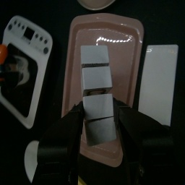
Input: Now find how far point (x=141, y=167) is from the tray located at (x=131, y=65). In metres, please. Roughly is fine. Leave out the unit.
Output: 0.16
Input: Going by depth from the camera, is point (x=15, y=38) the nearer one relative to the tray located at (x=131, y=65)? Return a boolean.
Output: False
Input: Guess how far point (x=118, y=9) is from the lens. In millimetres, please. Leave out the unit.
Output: 221
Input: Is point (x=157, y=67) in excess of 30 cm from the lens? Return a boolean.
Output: False
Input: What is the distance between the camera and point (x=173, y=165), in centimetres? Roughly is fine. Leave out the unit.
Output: 7
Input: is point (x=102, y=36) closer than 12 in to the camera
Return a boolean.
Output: True
